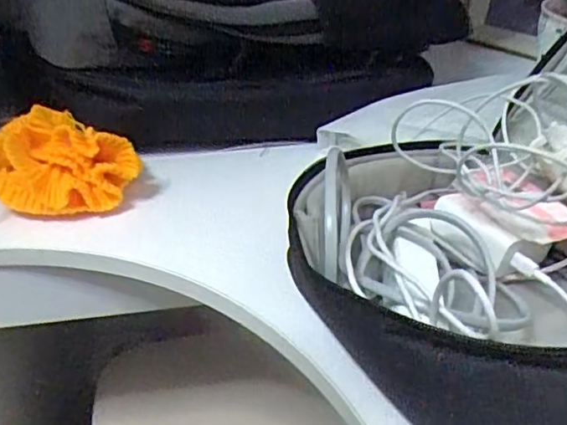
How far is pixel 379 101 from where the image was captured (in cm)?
58.2

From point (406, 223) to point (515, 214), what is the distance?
0.224ft

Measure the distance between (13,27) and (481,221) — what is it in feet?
1.573

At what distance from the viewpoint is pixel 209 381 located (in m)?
0.809

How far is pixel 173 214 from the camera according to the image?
0.677 metres

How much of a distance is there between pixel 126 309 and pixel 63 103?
233 mm

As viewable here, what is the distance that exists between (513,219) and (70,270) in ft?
1.148

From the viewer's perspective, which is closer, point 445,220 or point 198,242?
point 445,220

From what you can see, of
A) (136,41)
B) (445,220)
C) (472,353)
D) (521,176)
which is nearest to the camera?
(472,353)

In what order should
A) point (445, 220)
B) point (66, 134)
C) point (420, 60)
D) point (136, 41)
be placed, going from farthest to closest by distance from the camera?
point (420, 60) > point (136, 41) > point (66, 134) > point (445, 220)

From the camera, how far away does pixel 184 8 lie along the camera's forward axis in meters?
0.530

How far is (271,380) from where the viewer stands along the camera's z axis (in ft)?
2.571

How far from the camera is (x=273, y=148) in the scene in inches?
24.49

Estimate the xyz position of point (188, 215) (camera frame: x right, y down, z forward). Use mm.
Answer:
(-111, 3, 677)

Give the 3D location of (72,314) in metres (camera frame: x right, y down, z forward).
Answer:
(-0.191, 0.092, 0.519)

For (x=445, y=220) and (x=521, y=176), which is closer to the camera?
(x=445, y=220)

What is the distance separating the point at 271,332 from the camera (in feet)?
1.249

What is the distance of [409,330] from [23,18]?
484mm

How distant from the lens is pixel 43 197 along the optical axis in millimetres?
476

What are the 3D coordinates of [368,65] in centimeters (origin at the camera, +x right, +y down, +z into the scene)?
(9.0, -15.6, 61.7)

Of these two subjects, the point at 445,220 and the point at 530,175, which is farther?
the point at 530,175

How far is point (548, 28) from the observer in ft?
1.905

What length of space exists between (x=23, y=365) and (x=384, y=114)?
586 mm
